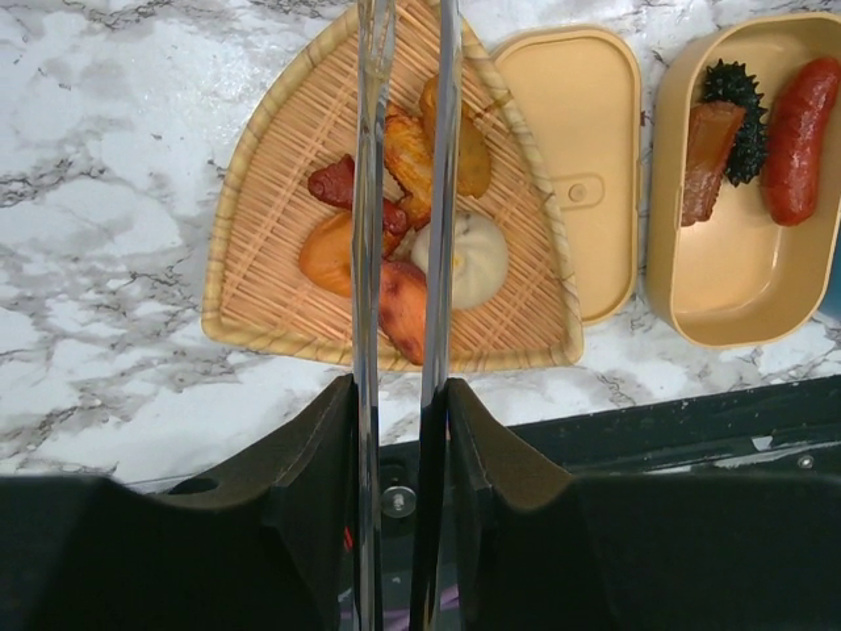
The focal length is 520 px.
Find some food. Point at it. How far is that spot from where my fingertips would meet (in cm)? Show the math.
Where the fingertips would meet: pixel (401, 387), depth ~ 14.9 cm
Food: pixel (804, 104), depth ~ 29.4 cm
Ahead = object depth - fingertip depth = 29.4 - 14.9 = 14.5 cm
Right of the fingertips ~ 22.6 cm
Down from the fingertips ~ -14.4 cm
Distance = sqrt(ahead**2 + right**2 + down**2) = sqrt(14.5**2 + 22.6**2 + (-14.4)**2) = 30.5 cm
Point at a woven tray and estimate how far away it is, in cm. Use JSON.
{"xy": [260, 305], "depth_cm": 31.9}
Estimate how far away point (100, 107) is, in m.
0.298
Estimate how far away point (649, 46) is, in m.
0.305
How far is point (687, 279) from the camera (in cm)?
35.5
